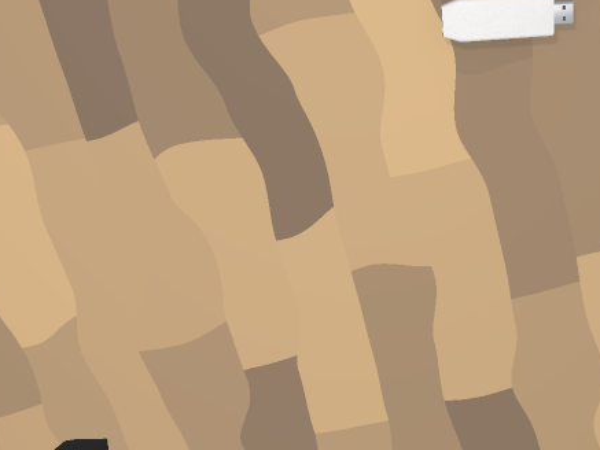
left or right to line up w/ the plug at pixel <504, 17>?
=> Right
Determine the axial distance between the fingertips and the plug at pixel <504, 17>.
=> 16 centimeters
